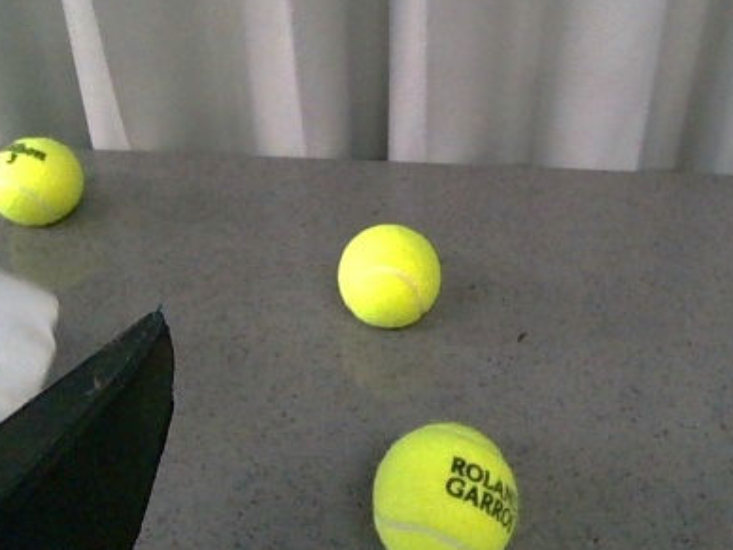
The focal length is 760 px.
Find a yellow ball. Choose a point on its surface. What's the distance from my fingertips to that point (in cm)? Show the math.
Where the fingertips would meet: pixel (471, 338), depth ~ 10.0 cm
Yellow ball: pixel (446, 505), depth ~ 32.2 cm
Forward = object depth - fingertip depth = 32.2 - 10.0 = 22.2 cm
Right of the fingertips ~ 0.7 cm
Down from the fingertips ~ 12.2 cm
Straight-line distance = sqrt(forward**2 + right**2 + down**2) = sqrt(22.2**2 + 0.7**2 + 12.2**2) = 25.3 cm
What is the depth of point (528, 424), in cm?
43.8
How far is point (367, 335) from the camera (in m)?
0.50
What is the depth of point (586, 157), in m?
0.71
